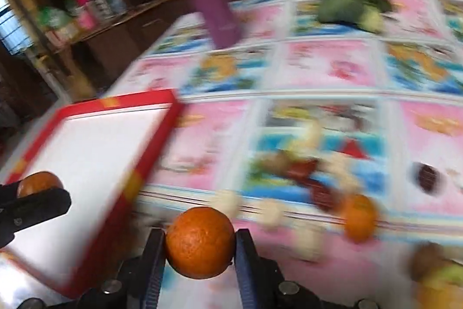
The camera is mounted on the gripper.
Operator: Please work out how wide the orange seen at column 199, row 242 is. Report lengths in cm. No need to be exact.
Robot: 3 cm
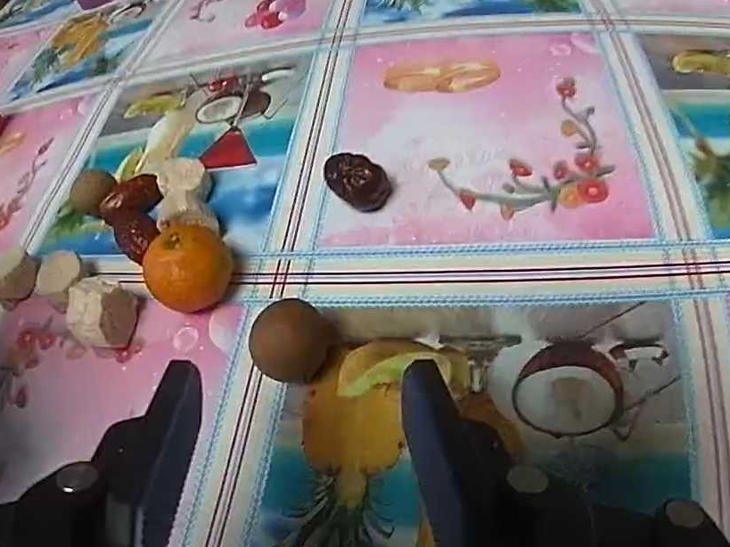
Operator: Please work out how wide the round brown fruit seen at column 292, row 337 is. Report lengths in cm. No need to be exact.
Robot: 2 cm
